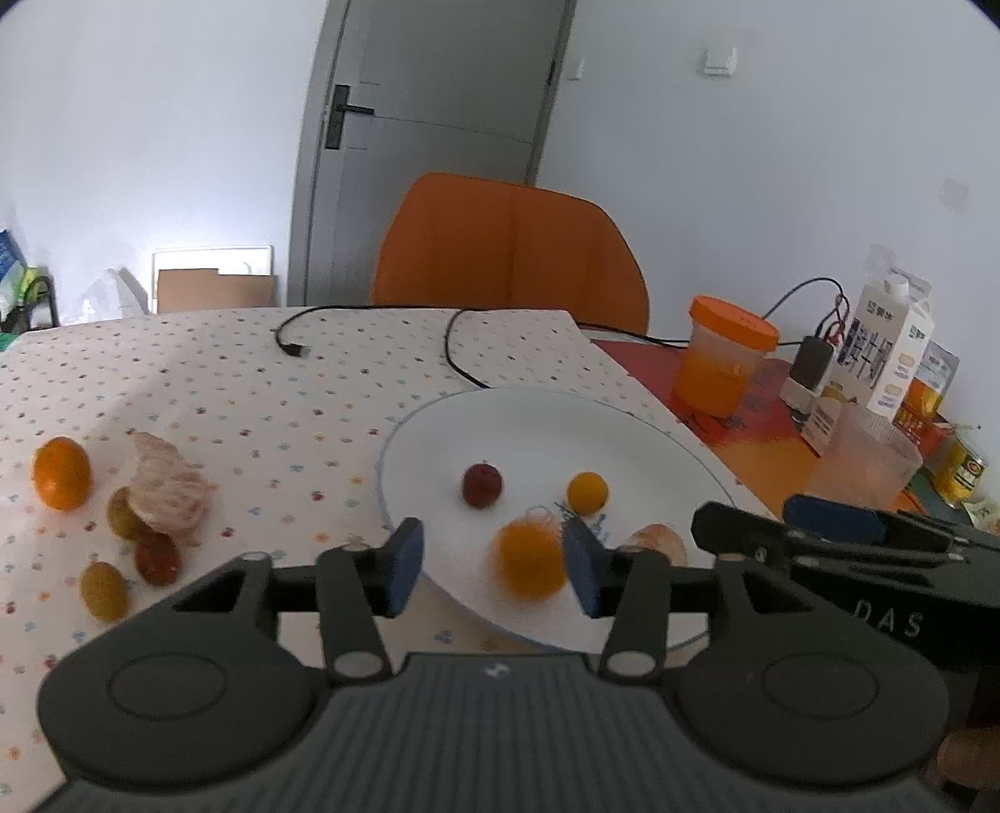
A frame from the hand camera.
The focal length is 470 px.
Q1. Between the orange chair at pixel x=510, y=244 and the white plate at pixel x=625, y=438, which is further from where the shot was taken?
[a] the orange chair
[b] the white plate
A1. [a] the orange chair

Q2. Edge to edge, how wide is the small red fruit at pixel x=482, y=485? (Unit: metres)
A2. 0.024m

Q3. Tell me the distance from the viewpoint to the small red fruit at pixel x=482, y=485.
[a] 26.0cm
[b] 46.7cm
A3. [a] 26.0cm

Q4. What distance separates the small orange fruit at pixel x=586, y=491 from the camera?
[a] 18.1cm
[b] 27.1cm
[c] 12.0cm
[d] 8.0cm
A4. [b] 27.1cm

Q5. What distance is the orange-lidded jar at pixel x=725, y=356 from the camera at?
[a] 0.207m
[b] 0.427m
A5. [b] 0.427m

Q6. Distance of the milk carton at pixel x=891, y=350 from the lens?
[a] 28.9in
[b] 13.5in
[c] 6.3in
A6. [b] 13.5in

